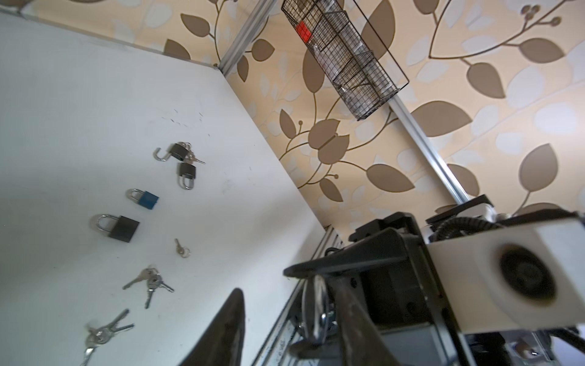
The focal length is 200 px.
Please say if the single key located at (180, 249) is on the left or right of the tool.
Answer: left
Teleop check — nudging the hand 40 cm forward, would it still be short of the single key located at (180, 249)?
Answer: no
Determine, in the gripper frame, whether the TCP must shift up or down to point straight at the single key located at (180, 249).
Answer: down
